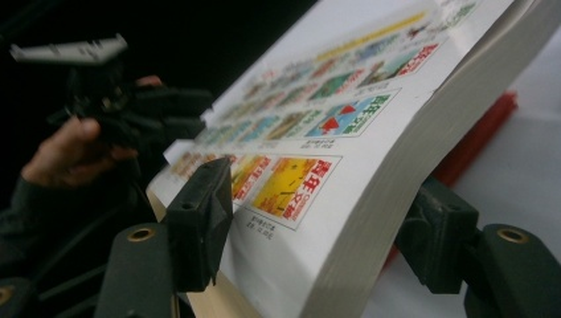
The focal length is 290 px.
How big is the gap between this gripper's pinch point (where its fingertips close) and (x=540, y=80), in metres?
0.181

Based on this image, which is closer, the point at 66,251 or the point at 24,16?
the point at 66,251

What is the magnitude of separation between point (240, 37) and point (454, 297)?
1.315 meters

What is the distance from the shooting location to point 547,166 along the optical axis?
14.7cm

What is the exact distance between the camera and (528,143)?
0.527ft

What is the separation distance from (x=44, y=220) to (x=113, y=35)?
36.85 inches

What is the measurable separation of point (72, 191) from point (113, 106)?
0.445 feet

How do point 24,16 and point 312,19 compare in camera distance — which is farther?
point 24,16

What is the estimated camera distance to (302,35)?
1.638 ft

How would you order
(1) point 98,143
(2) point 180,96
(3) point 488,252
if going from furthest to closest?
(2) point 180,96 → (1) point 98,143 → (3) point 488,252

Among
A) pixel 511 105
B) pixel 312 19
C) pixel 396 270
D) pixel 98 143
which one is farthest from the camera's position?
pixel 312 19

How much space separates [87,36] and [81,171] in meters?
0.946

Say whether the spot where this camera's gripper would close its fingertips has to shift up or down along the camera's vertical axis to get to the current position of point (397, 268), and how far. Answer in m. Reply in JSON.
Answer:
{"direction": "down", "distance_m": 0.053}

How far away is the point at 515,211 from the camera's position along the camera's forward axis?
0.466 ft

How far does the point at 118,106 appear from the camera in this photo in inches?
11.59

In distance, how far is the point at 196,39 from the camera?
3.905 ft

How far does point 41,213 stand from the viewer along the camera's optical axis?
1.131 feet

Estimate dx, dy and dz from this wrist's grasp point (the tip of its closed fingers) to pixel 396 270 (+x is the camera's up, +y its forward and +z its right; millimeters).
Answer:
(-54, 43, 54)

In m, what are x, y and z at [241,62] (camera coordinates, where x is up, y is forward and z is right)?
(0.439, 1.311, -0.176)

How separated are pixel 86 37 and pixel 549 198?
128.2cm

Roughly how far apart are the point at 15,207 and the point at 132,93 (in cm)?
20.1

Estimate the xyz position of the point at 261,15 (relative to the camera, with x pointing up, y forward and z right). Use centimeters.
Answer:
(64.5, 128.6, -8.4)

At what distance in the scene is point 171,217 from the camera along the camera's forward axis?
0.068 m

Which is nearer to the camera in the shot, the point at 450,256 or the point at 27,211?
the point at 450,256

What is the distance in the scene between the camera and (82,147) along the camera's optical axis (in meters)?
0.301

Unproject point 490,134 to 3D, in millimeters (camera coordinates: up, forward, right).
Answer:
(15, 175, 129)

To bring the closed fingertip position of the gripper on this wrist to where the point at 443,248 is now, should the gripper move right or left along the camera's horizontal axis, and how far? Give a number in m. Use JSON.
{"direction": "right", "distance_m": 0.031}
